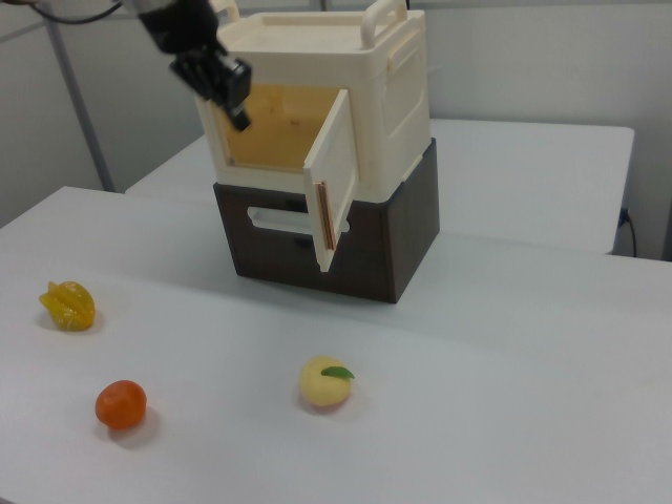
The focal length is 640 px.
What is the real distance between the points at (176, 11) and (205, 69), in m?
0.074
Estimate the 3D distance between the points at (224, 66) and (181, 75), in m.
0.091
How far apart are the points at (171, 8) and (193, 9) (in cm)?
2.8
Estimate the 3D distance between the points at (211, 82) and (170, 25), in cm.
8.2
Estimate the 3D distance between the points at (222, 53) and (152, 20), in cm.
7.8
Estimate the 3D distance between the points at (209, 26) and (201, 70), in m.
0.051
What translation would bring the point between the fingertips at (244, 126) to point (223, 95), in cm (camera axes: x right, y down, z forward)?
-1.6, -2.6, -5.5
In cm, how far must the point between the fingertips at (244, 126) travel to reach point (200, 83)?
8.0
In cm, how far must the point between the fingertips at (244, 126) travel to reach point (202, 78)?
8.2
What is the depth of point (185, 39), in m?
0.665
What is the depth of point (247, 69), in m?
0.696
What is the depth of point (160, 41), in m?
0.673
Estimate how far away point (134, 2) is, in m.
0.631
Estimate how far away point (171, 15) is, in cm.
64.6
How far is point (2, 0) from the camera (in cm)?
59.3
